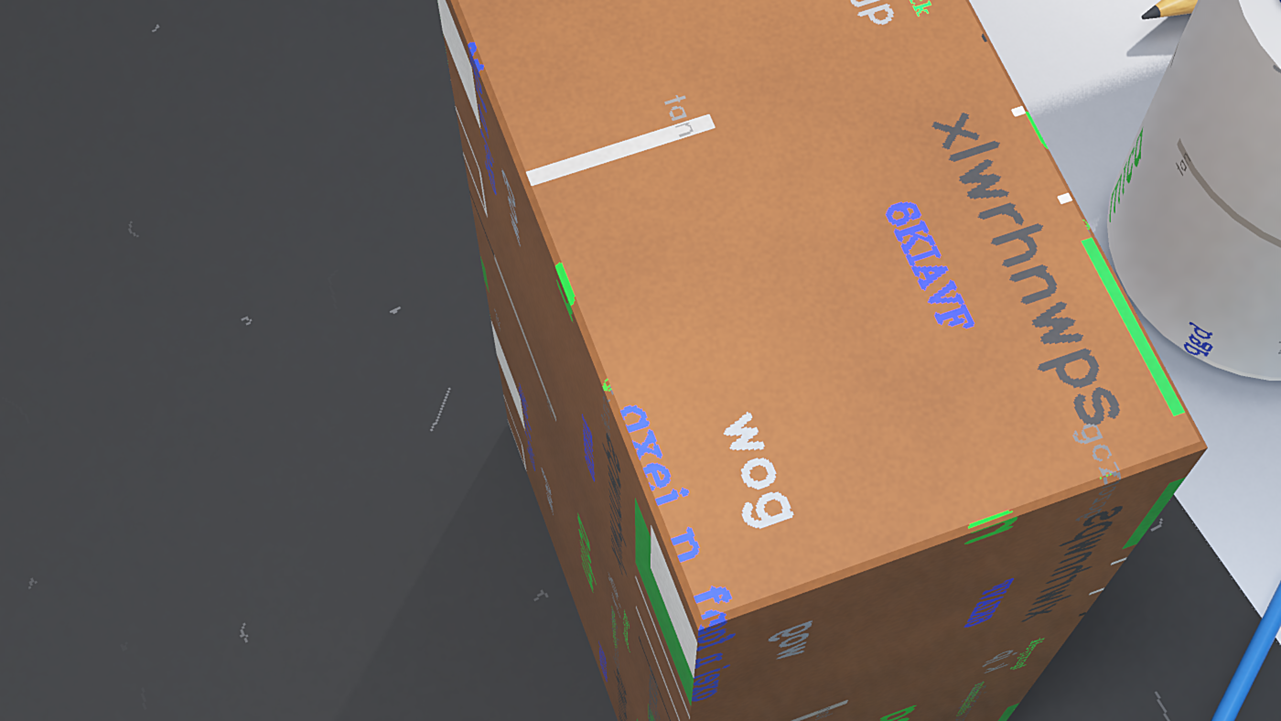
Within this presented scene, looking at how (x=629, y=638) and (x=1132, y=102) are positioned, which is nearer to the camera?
(x=629, y=638)

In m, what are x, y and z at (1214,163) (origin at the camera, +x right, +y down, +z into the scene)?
(0.106, -0.036, 0.343)

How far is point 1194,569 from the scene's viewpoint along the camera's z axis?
1.244 feet

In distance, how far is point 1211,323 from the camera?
37.8 cm

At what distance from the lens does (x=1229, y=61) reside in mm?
325

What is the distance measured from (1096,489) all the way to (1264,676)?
0.179 metres

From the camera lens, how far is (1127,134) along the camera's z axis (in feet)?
1.383

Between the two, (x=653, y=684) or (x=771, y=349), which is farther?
(x=653, y=684)

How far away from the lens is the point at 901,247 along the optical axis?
225 mm

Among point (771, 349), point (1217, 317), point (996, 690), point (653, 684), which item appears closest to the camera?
point (771, 349)

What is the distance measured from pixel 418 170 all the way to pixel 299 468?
75 millimetres

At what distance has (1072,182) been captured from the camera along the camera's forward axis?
41.6 centimetres

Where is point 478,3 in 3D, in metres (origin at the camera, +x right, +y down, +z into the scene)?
(-0.021, -0.046, 0.240)

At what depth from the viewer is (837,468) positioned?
213 mm

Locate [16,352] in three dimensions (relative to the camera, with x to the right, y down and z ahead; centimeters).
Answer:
(-13.4, -0.2, 40.0)

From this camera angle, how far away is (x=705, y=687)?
230mm

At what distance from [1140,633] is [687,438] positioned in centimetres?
19.1

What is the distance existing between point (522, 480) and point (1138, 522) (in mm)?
175

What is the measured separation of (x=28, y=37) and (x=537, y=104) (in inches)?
9.53

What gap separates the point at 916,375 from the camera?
0.218 m

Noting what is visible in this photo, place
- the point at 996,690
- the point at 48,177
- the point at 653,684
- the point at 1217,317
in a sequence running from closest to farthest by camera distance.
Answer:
the point at 653,684
the point at 996,690
the point at 1217,317
the point at 48,177

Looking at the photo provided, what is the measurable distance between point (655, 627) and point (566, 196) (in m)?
0.059
